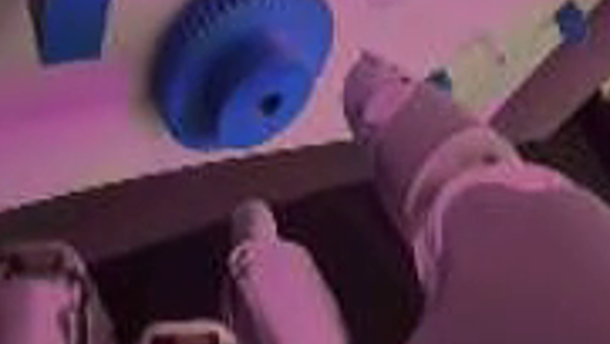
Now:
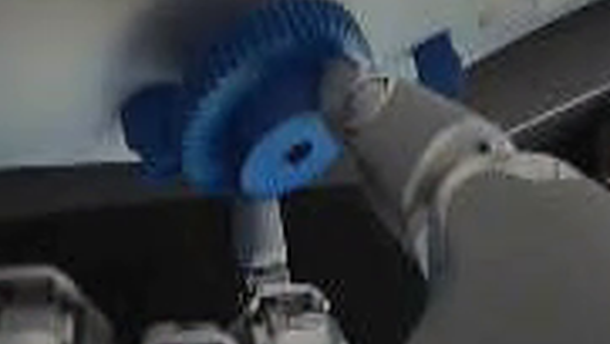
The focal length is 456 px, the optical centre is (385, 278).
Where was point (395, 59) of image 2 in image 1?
[544, 25]
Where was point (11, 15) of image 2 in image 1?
[395, 36]
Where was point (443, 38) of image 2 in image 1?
[570, 4]
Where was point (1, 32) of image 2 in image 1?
[388, 46]
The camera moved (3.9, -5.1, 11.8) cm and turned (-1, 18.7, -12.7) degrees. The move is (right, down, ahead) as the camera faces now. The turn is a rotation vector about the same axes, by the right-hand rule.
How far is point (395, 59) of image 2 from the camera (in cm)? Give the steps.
Match in image 1: (544, 25)
Lens distortion: too large to triangulate
Estimated depth ≈ 19.9 cm
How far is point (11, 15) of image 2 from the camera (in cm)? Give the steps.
Match in image 1: (395, 36)
Lens distortion: too large to triangulate
Estimated depth ≈ 6.9 cm
